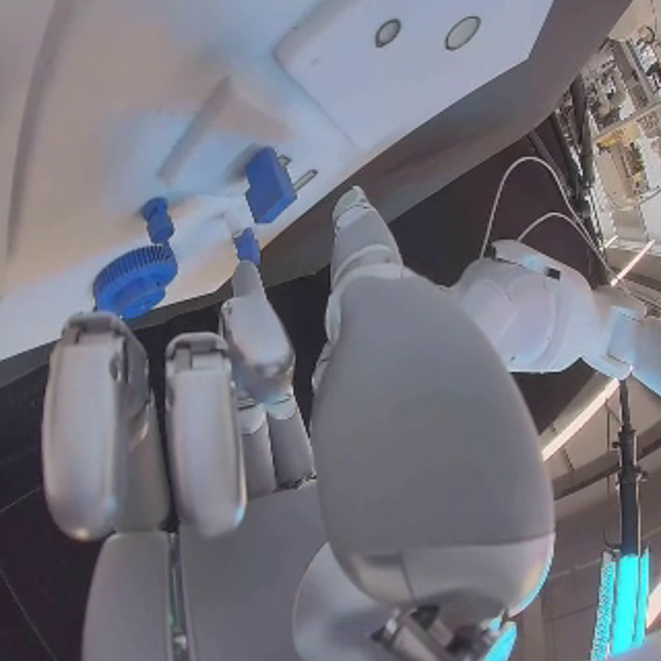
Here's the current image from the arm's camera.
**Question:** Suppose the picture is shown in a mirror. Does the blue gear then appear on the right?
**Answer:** Yes.

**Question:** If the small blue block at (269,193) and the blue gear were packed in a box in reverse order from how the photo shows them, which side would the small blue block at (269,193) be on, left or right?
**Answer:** Left.

